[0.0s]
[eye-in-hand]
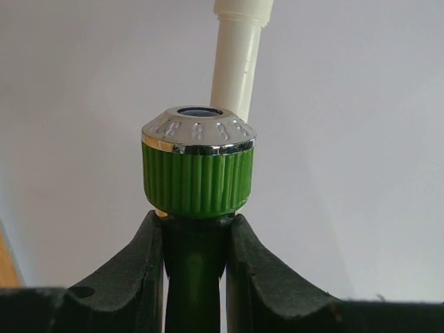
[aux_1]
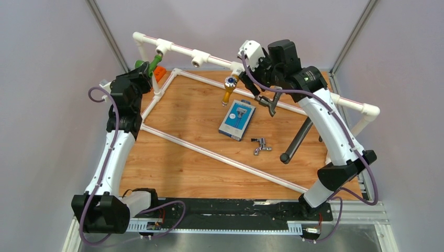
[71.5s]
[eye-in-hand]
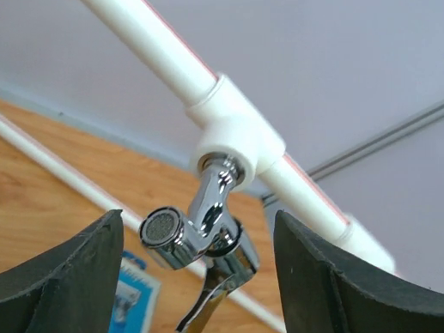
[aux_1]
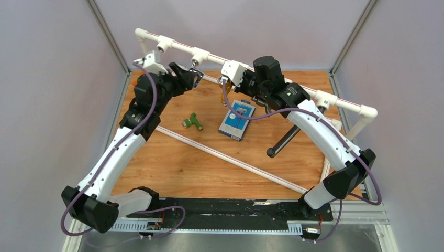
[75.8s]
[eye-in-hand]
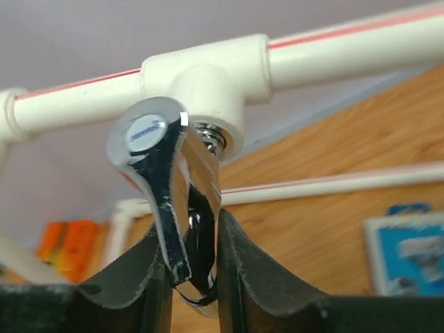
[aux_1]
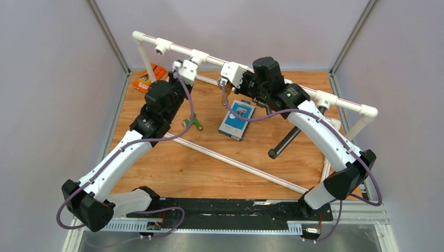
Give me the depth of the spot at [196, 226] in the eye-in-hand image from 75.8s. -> approx. 13 cm
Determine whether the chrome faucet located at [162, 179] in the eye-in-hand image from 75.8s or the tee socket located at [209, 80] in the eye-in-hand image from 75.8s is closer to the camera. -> the chrome faucet
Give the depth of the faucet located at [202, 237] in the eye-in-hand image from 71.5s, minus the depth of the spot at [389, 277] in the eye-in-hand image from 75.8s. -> -27 cm
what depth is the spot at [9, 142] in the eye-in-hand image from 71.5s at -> approx. 53 cm
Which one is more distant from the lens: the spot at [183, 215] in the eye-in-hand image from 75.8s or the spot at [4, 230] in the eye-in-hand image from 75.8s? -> the spot at [4, 230] in the eye-in-hand image from 75.8s
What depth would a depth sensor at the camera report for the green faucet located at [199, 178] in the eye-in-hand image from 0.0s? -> approx. 11 cm
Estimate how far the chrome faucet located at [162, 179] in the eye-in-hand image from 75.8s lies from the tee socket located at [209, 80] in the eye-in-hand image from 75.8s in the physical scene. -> approx. 8 cm
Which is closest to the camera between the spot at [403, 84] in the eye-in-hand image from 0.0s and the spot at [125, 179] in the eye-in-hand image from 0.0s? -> the spot at [403, 84] in the eye-in-hand image from 0.0s
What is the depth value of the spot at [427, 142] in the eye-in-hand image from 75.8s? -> approx. 59 cm
